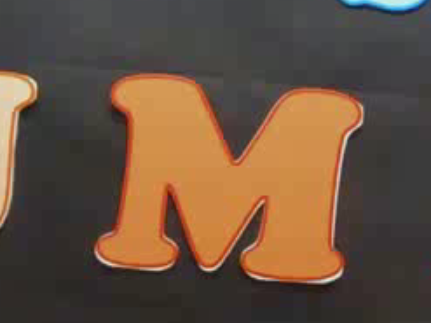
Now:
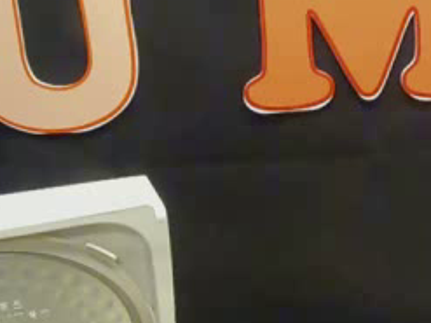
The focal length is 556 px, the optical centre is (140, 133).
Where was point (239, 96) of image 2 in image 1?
[92, 247]
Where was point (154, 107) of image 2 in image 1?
[18, 237]
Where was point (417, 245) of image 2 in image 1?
out of view
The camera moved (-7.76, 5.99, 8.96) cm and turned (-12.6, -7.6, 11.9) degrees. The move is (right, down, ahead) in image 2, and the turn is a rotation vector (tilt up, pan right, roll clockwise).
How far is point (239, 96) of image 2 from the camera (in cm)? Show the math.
In image 1: (92, 247)
Lens distortion: too large to triangulate
Estimated depth ≈ 72.1 cm
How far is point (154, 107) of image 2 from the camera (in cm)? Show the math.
In image 1: (18, 237)
Lens distortion: too large to triangulate
Estimated depth ≈ 76.3 cm
